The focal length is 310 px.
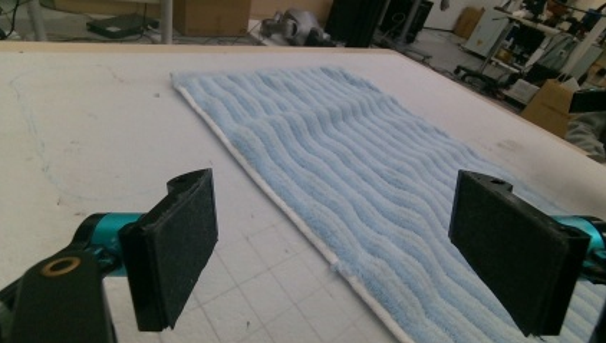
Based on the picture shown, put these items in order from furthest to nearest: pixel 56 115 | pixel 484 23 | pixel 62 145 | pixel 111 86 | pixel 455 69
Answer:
pixel 484 23 → pixel 455 69 → pixel 111 86 → pixel 56 115 → pixel 62 145

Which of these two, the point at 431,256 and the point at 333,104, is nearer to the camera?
the point at 431,256

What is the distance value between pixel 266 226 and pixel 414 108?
0.313m

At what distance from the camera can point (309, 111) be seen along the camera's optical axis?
0.327 m

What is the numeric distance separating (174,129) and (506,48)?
4321 millimetres

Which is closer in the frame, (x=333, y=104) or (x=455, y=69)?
(x=333, y=104)

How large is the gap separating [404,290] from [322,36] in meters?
2.455

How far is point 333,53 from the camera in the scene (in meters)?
0.524

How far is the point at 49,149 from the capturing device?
19.4 cm

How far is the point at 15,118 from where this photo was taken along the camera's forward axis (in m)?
0.207

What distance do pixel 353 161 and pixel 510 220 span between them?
0.204 meters

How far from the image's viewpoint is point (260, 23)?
2.632 metres

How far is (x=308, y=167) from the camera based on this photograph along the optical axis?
25.2 centimetres

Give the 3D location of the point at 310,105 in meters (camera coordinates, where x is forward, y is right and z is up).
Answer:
(0.344, 0.009, 0.073)

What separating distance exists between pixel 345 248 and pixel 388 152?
14.2 cm

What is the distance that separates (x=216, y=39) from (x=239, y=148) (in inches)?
90.82

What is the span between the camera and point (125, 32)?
1.884 m

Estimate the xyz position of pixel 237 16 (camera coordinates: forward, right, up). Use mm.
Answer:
(2326, -489, 1161)

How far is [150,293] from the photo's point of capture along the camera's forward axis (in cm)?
6.4

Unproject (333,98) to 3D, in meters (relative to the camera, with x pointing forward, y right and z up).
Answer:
(0.376, 0.037, 0.088)

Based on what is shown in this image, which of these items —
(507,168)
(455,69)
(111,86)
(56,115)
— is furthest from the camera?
(455,69)

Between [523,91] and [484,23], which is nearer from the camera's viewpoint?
[523,91]

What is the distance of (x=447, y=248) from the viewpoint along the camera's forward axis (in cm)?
22.0
